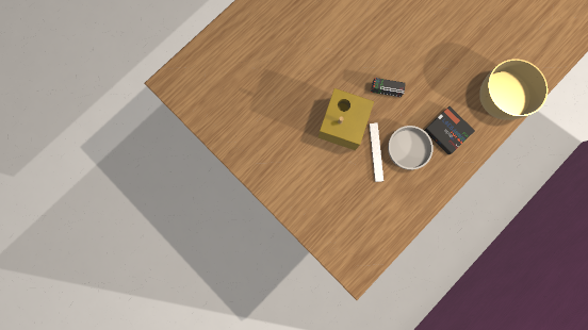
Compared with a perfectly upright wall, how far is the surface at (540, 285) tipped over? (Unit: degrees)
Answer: 0
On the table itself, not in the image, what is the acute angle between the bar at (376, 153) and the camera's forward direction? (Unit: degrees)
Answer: 2
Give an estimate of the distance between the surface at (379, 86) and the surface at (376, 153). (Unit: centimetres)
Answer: 12
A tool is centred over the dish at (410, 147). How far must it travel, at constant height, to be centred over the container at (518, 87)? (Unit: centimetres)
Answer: 21
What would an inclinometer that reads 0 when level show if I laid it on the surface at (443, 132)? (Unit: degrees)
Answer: 0
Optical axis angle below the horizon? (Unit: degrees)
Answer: 83
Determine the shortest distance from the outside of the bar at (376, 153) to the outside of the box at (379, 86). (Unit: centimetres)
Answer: 6
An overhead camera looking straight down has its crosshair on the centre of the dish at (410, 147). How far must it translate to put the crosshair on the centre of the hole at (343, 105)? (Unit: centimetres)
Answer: 14
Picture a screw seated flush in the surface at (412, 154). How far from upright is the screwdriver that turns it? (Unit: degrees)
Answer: 0
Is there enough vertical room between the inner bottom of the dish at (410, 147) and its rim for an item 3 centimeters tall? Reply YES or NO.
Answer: NO
